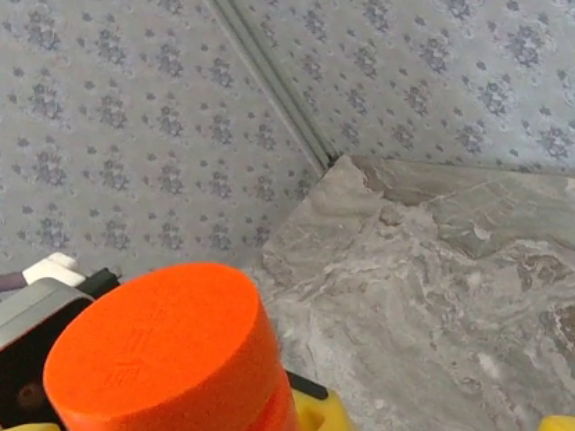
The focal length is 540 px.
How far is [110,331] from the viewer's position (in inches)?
4.77

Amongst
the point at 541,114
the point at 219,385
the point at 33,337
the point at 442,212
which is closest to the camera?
the point at 219,385

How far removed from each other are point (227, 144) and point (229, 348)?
78.6cm

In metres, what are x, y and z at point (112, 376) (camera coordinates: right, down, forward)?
(-0.036, 0.033, 0.109)

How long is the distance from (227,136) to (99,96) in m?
0.209

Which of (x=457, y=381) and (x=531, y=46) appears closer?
(x=457, y=381)

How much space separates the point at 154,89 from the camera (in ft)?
2.605

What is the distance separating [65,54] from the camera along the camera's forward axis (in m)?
0.717

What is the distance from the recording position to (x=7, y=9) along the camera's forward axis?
0.672m

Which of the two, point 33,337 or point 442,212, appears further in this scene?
point 442,212

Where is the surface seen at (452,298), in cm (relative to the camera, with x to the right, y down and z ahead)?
(18.0, 9.1, 58.5)

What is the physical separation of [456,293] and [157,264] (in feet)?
1.497

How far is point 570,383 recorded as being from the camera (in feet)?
1.480

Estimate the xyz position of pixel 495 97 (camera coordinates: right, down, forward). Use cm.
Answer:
(24.4, -13.8, 63.6)

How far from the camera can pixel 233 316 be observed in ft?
0.387

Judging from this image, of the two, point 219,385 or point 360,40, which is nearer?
point 219,385

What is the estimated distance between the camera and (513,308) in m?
0.536

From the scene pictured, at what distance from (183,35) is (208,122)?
0.131 metres

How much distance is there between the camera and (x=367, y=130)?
0.858m

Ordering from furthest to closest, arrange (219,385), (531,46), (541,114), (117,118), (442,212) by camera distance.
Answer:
1. (117,118)
2. (442,212)
3. (541,114)
4. (531,46)
5. (219,385)

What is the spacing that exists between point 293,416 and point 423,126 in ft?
2.238

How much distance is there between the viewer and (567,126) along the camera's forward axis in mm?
596

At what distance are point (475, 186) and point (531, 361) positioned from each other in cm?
27.3
